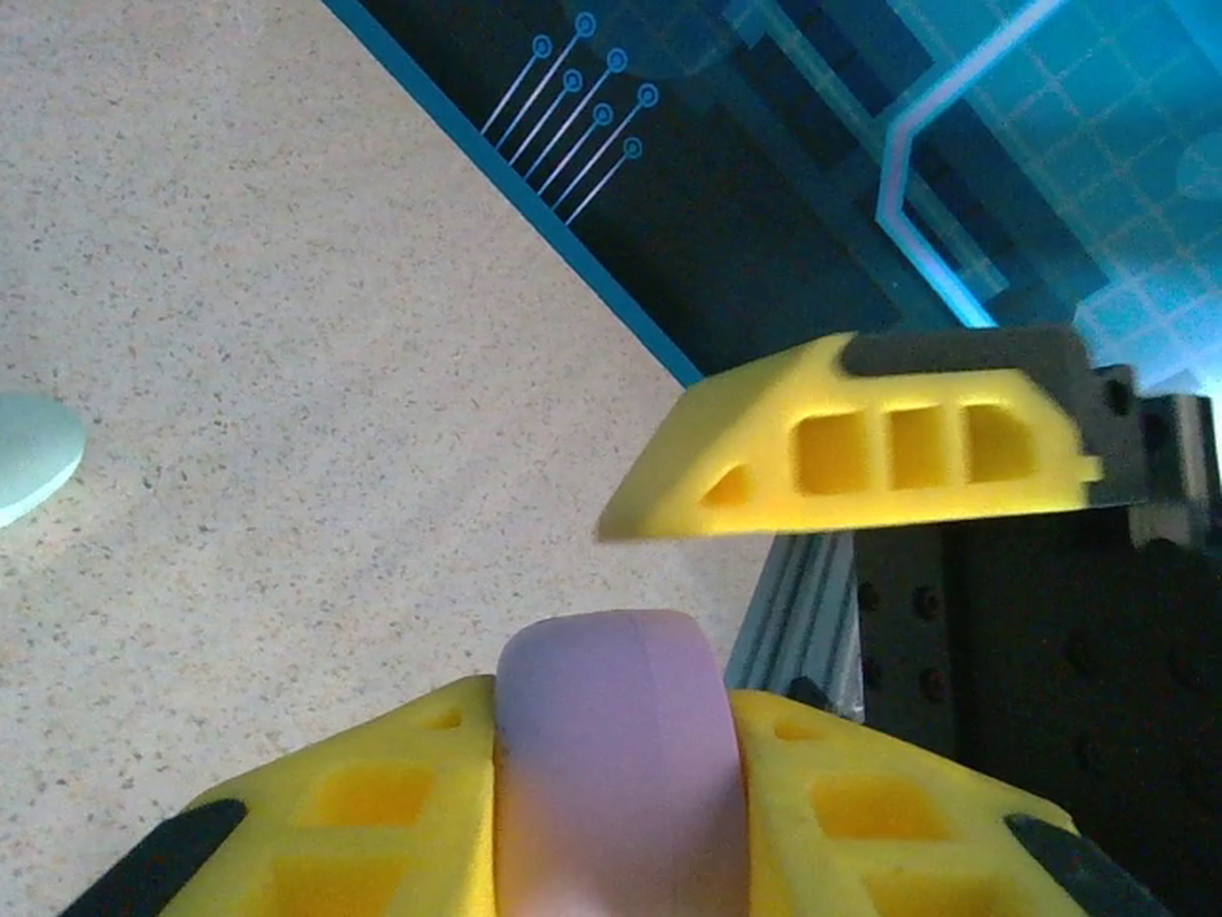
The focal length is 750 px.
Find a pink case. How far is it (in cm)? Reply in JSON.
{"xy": [615, 812], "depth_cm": 7.2}
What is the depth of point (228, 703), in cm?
31.3
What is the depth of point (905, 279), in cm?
58.8
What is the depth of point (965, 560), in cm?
14.2
